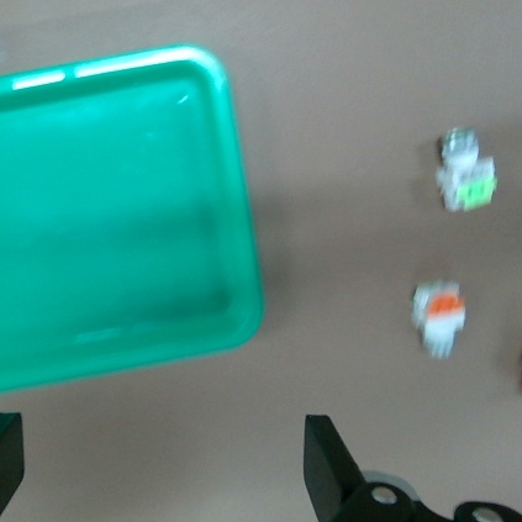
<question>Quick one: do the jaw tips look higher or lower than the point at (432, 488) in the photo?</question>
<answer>Higher.</answer>
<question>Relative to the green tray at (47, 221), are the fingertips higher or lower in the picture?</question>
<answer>Lower.</answer>
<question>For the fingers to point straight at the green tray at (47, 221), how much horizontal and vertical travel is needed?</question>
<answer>Left: 12.3 cm / up: 5.9 cm.</answer>
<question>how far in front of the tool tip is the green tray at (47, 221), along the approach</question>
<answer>Approx. 27.3 cm.</answer>
